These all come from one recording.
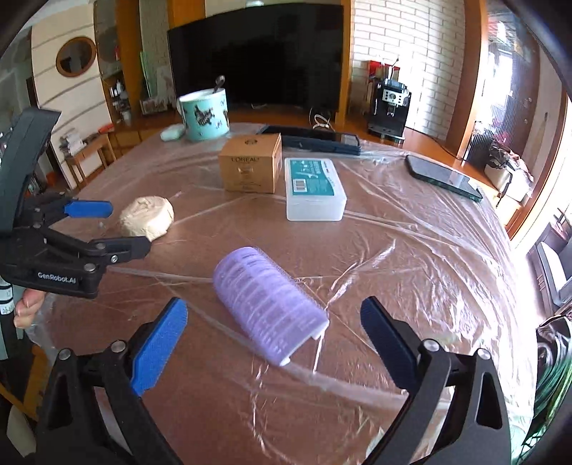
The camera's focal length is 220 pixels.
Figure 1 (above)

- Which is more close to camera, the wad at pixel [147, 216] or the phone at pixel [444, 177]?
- The wad.
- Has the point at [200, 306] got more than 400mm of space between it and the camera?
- Nope.
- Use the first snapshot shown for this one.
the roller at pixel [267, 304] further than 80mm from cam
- Yep.
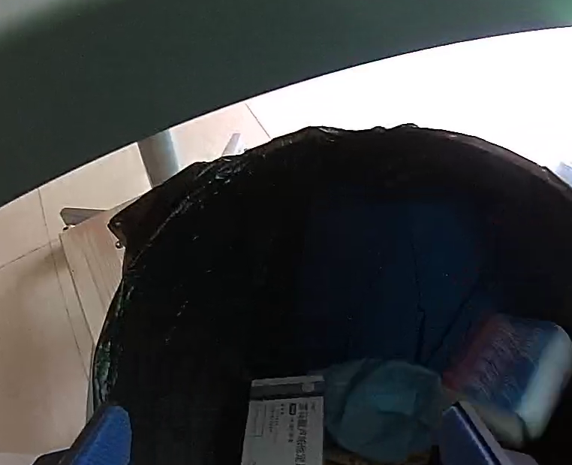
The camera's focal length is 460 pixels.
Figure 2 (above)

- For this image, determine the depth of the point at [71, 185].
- 1050mm.
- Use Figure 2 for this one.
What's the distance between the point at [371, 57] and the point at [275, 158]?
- 94mm.
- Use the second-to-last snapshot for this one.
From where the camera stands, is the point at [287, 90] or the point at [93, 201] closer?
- The point at [93, 201].
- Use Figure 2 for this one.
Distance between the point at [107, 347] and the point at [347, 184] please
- 124mm.
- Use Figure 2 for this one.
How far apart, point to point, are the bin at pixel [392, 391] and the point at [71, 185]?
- 1012mm.
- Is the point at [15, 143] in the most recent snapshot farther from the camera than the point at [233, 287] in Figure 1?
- Nope.
